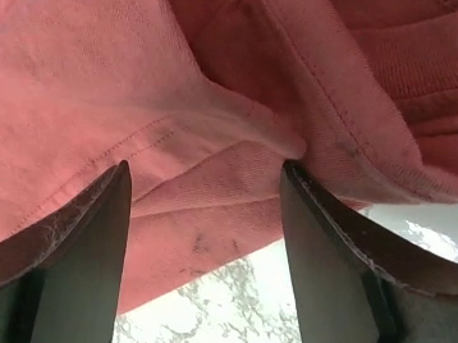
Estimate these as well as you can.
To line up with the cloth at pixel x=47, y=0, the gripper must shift left.
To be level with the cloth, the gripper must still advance 3.2 centimetres.
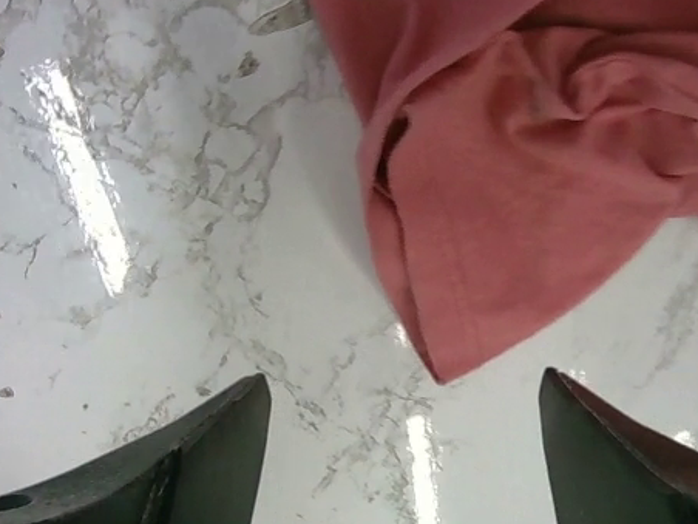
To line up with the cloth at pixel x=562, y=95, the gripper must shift right.
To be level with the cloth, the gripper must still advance 10.7 centimetres.
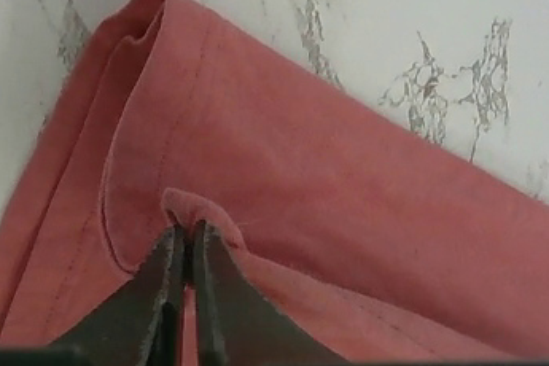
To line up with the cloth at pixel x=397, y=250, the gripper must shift right.
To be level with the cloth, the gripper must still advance 5.9 centimetres.
